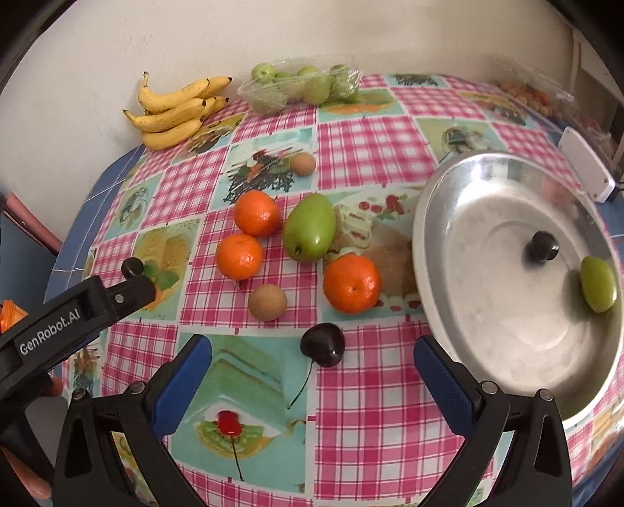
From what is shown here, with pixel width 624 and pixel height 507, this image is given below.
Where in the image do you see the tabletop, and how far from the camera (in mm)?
(374, 137), 237 mm

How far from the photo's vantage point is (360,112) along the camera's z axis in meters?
0.264

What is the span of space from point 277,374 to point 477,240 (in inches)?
7.27

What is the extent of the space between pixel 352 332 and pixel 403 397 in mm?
55

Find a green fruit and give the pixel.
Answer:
[598, 289]

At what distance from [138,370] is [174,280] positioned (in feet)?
0.328

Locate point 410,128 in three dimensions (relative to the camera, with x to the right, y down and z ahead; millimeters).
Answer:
(118, -166, 233)

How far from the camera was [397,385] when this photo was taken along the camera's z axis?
0.427 ft

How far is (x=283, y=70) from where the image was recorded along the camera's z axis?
1.044ft

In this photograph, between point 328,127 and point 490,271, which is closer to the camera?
point 490,271

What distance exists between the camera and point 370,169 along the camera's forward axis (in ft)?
0.709

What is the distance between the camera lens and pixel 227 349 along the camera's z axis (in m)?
0.166

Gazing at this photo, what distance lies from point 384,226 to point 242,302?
0.128 m

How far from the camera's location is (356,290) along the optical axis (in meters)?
0.137

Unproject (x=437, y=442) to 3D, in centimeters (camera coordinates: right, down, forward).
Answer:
(8.0, 11.0, 10.5)

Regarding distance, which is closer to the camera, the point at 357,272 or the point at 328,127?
the point at 357,272

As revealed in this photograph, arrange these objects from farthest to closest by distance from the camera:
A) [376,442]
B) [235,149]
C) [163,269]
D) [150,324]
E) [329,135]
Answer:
[235,149] > [329,135] > [163,269] > [150,324] > [376,442]

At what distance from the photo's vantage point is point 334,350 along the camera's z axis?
0.443 ft

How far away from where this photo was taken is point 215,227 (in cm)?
22.7
